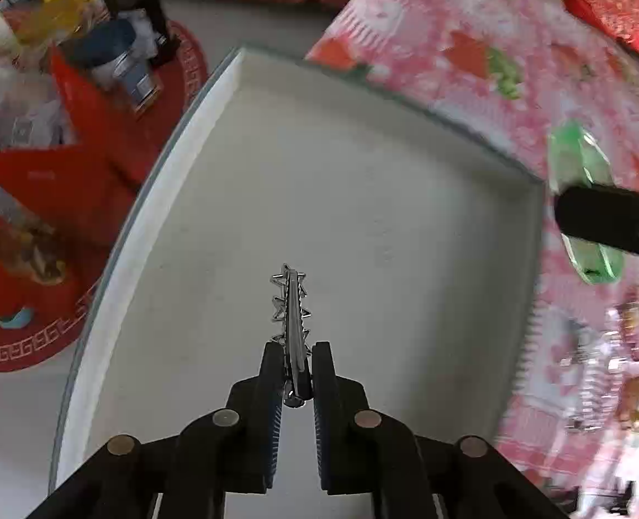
hey which is further back, the point at (410, 436) or the point at (406, 122)
Answer:
The point at (406, 122)
Find the depth of the point at (393, 354). Round it.
Answer:
7 inches
What is the distance between the camera and the point at (566, 396)? Round it.
Answer:
7 inches
What depth would a depth sensor at the camera report for the point at (531, 188)? Round it.
Answer:
8 inches
depth from camera for the point at (261, 348)
Round it.
Answer:
7 inches
